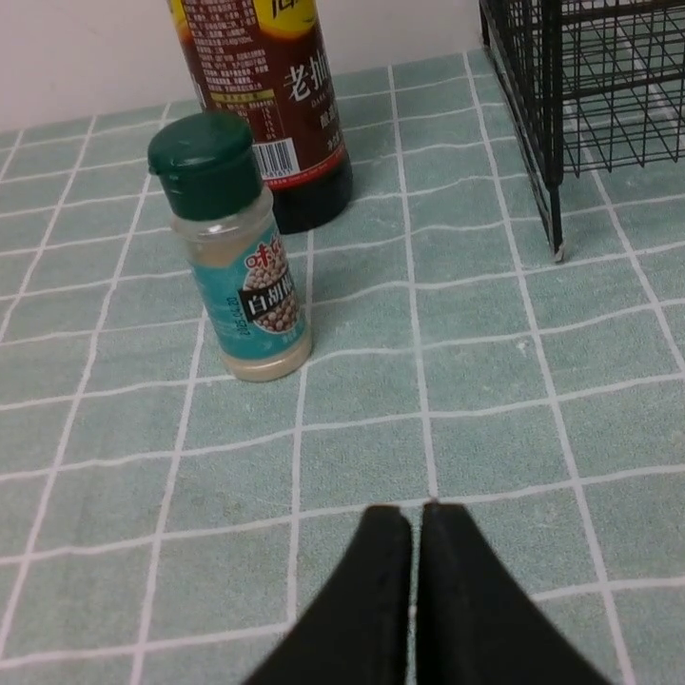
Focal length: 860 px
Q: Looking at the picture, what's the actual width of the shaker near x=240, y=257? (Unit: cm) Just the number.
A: 3.5
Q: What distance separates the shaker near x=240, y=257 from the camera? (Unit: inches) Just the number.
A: 12.2
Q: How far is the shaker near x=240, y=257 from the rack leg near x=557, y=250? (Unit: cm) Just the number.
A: 14.4
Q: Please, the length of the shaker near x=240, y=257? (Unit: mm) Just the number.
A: 106
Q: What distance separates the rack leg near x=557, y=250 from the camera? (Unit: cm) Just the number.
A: 37.8
